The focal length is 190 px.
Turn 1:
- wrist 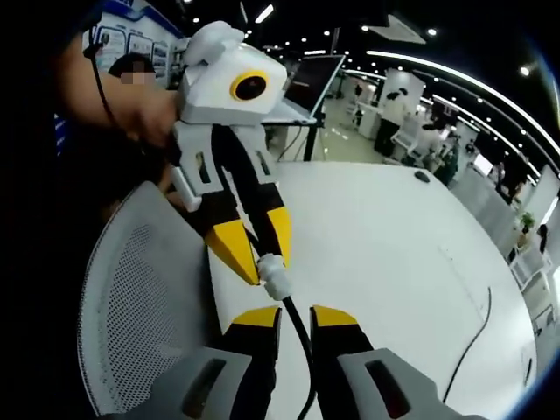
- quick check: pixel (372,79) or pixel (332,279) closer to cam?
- pixel (332,279)
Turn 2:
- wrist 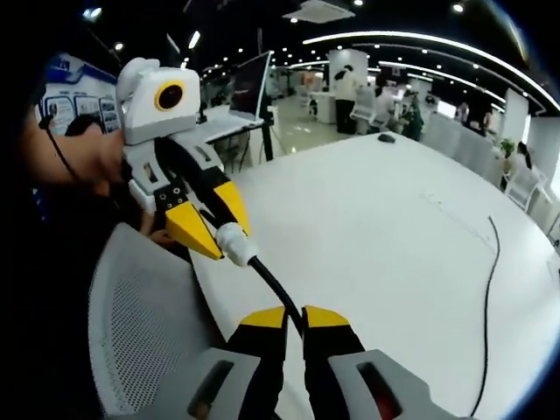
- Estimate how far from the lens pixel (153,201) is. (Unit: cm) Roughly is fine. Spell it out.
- eleven centimetres
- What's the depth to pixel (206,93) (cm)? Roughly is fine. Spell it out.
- three hundred eighty-nine centimetres
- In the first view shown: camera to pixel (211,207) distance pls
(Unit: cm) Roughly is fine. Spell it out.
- eleven centimetres
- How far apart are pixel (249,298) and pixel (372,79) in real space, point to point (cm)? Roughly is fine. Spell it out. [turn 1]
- six hundred twenty-three centimetres
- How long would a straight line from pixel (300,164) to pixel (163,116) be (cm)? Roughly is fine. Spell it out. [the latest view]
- fifty-one centimetres
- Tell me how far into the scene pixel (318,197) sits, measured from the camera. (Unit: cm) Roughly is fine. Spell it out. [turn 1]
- forty-eight centimetres
